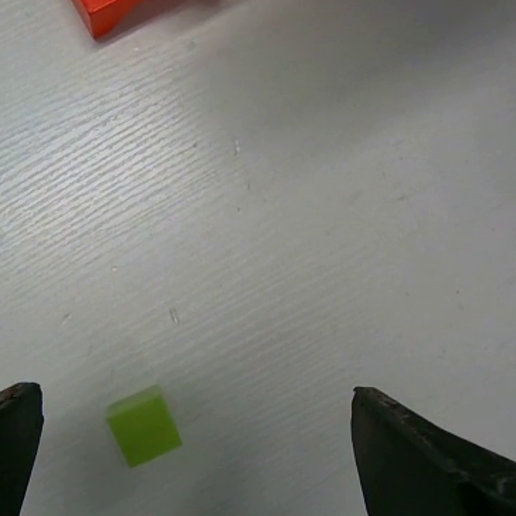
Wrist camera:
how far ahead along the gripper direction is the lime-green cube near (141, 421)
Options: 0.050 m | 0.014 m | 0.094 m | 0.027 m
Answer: 0.050 m
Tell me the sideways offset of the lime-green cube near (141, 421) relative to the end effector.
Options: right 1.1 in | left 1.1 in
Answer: left 1.1 in
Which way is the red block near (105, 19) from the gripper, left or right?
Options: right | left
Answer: left
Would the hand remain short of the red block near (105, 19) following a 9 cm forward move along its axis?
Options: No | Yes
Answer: Yes
